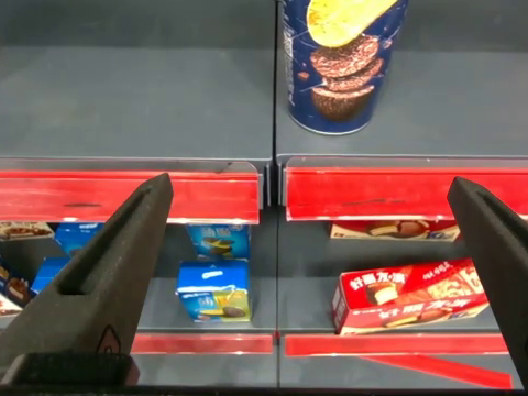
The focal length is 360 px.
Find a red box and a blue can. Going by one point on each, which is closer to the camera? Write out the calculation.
Red box: pixel (395, 297), depth ≈ 48.9 cm
Blue can: pixel (339, 32), depth ≈ 20.1 cm
Compare the depths: 20.1 < 48.9
Answer: blue can
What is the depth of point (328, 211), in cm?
25.8
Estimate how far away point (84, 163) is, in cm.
25.0
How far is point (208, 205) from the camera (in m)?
0.256
